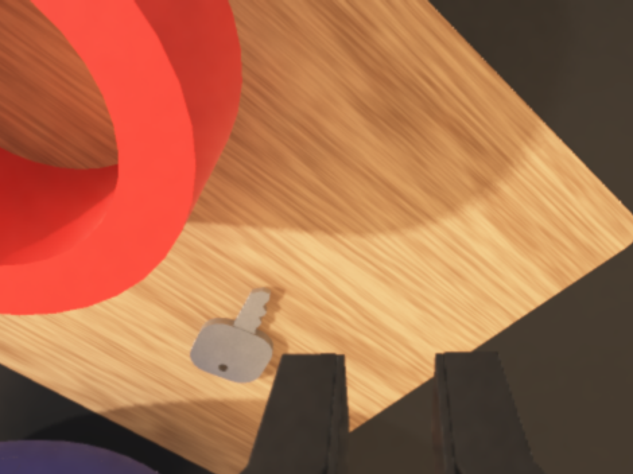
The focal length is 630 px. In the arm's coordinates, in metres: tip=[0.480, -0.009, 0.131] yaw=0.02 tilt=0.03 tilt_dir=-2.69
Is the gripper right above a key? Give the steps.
Key: at (236, 342)
Spot straight below the gripper: (396, 143)
Error right in the picture ~ -0.058 m
Error up in the picture ~ -0.079 m
Picture right, in the arm's axes = (cos(yaw), sin(yaw)) = (cos(0.02), sin(0.02)) = (1.000, 0.020)
Picture up, in the arm's axes = (-sin(yaw), cos(yaw)) = (-0.020, 1.000)
Move = error right * picture right + error up * picture up = -0.058 * (1.000, 0.020) + (-0.079) * (-0.020, 1.000) = (-0.056, -0.080) m
New position = tip + move = (0.480, -0.009) + (-0.056, -0.080) = (0.424, -0.089) m
Length of the move = sqrt((-0.056)**2 + (-0.080)**2) = 0.098 m
Lined up (within 0.02 m)? 0.098 >= 0.02, so no
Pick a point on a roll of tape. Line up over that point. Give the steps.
Roll of tape: at (163, 160)
Spot straight below the gripper: (396, 143)
Error right in the picture ~ -0.050 m
Error up in the picture ~ 0.020 m (measured parallel to the ground, though from here the point appears below the landing spot)
Picture right, in the arm's axes = (cos(yaw), sin(yaw)) = (cos(0.02), sin(0.02)) = (1.000, 0.020)
Picture up, in the arm's axes = (-sin(yaw), cos(yaw)) = (-0.020, 1.000)
Move = error right * picture right + error up * picture up = -0.050 * (1.000, 0.020) + 0.020 * (-0.020, 1.000) = (-0.050, 0.019) m
New position = tip + move = (0.480, -0.009) + (-0.050, 0.019) = (0.430, 0.010) m
Length of the move = sqrt((-0.050)**2 + 0.019**2) = 0.053 m
Lined up to begin with (within 0.02 m)? 0.053 >= 0.02, so no
